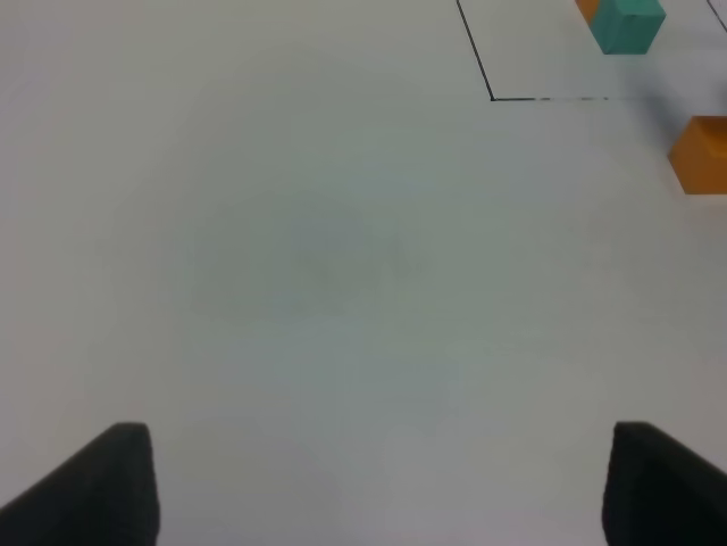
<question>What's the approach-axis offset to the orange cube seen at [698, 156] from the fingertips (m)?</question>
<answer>0.372</answer>
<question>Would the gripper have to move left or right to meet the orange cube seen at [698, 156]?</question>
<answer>right</answer>
